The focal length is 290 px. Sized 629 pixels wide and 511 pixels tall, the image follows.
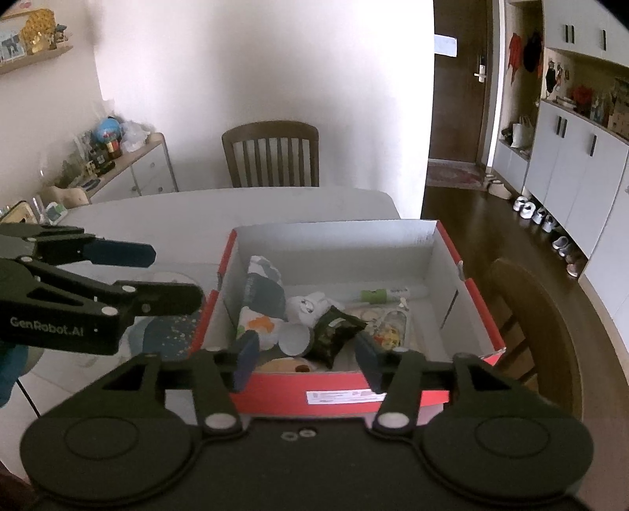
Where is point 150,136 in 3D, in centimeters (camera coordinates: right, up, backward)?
(-79.6, 66.4, -120.5)

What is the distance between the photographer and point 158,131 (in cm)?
122.7

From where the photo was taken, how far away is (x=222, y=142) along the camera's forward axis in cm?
120.9

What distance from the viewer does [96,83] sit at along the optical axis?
99.1 centimetres

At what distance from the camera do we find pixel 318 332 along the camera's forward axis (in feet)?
1.050

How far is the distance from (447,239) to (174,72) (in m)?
1.371

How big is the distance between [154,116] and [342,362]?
57.59 inches

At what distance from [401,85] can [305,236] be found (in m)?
1.046

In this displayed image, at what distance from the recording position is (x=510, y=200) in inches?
82.83

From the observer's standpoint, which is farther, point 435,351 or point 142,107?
point 142,107

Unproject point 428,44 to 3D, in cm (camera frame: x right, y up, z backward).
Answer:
(49.1, 92.8, -86.6)

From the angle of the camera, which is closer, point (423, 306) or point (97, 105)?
point (423, 306)

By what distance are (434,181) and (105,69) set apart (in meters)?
2.565

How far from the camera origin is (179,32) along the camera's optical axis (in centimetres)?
89.0

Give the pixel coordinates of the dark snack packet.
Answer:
[334,330]

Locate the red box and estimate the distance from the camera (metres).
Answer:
(338,397), 0.245 metres

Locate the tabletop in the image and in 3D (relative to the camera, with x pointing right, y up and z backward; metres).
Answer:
(189, 220), at (-0.269, 0.109, -0.615)

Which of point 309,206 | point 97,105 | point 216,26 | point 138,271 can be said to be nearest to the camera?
point 138,271

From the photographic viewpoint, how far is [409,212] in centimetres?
143.3

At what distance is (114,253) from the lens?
0.547 ft
